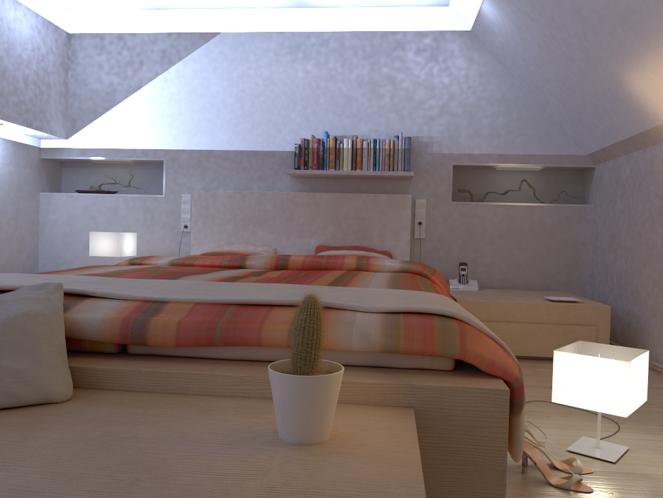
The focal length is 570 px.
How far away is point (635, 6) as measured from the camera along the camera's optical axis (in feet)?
8.10

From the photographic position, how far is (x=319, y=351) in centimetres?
105

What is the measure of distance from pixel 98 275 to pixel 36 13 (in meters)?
2.78

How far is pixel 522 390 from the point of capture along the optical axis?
1346 mm

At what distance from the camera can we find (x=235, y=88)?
4390mm

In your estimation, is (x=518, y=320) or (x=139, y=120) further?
(x=139, y=120)

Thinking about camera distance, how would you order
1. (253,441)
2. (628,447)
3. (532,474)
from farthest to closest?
(628,447)
(532,474)
(253,441)

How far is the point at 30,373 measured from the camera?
3.99 ft

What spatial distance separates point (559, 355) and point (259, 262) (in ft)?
5.97

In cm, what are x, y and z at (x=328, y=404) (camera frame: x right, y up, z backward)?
(-1, -28, -104)

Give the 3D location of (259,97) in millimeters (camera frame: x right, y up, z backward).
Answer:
(-545, 1151, -4373)

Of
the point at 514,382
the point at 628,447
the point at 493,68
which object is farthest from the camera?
the point at 493,68

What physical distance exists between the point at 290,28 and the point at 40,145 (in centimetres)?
218

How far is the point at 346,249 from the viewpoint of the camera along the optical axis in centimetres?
411

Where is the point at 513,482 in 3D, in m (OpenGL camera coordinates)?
(0.52, -0.66, -1.63)

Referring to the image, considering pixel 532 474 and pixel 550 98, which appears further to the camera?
pixel 550 98

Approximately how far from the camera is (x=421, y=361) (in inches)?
55.7

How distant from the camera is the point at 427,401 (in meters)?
1.28

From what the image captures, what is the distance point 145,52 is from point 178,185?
41.8 inches

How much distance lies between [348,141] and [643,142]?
1.87m

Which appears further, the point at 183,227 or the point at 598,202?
the point at 183,227

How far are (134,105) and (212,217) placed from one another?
110 centimetres

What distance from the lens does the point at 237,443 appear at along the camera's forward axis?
1.04m
